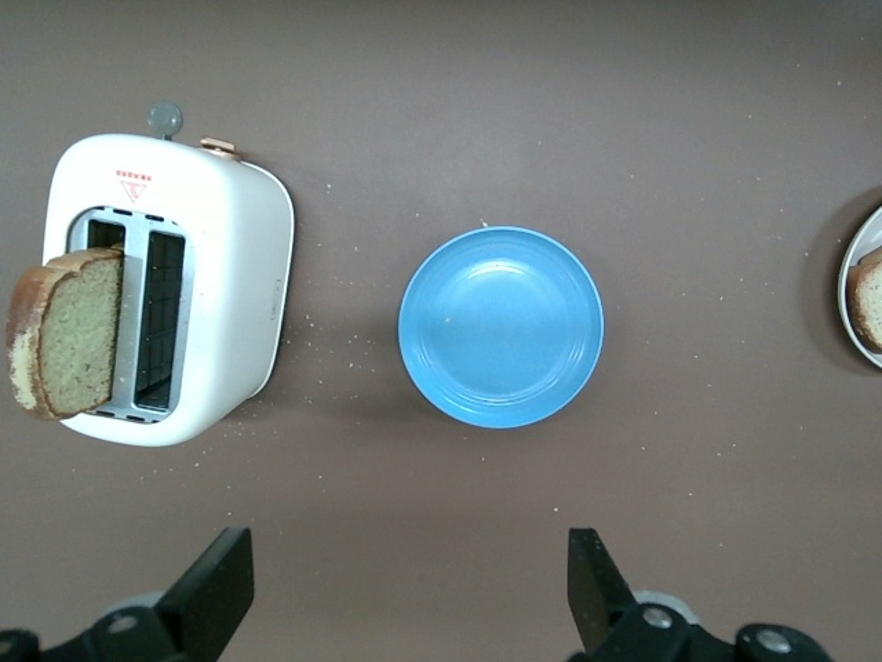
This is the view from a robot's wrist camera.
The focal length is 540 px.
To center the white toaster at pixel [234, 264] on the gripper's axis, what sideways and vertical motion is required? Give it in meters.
left 0.141 m, up 0.095 m

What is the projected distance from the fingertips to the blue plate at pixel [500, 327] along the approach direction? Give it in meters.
around 0.374 m

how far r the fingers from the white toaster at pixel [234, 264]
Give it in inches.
around 11.1 in

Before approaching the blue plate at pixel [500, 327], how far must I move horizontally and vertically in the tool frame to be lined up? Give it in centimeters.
right 6.5 cm, up 3.9 cm

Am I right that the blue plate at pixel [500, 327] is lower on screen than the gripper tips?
no

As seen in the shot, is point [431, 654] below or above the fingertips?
below

